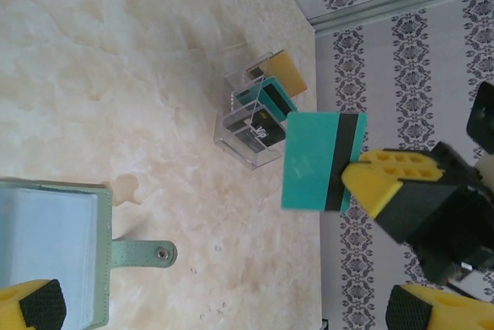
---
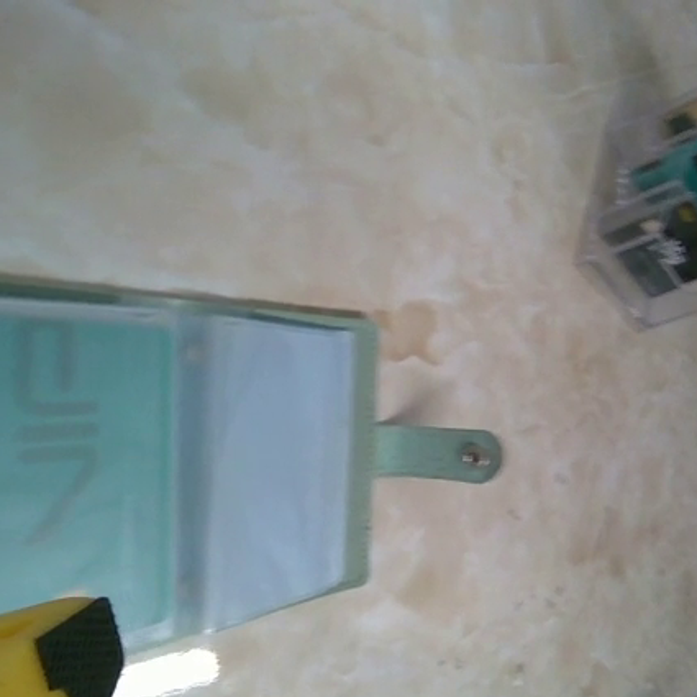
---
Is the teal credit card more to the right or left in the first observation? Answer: right
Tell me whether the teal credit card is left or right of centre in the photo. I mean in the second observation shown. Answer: left
